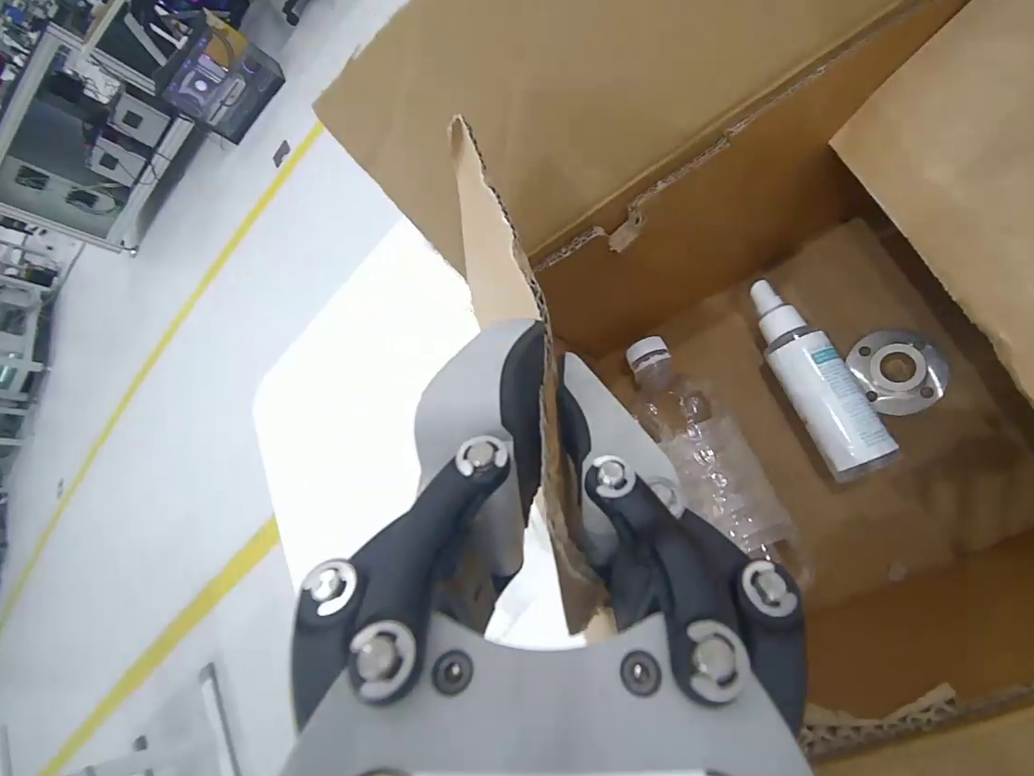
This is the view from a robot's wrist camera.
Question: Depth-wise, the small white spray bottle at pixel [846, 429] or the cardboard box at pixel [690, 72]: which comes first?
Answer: In the comparison between the small white spray bottle at pixel [846, 429] and the cardboard box at pixel [690, 72], the closer to the camera is the cardboard box.

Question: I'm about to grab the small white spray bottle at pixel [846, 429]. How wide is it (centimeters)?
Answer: The real-world width of the small white spray bottle at pixel [846, 429] is close to 3.6 cm.

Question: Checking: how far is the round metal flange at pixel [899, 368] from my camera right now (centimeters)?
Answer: The round metal flange at pixel [899, 368] sits 26.1 cm from the camera.

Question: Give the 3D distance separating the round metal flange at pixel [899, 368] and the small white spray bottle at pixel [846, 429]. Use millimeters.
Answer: The distance separating the round metal flange at pixel [899, 368] and the small white spray bottle at pixel [846, 429] is roughly 60 mm.

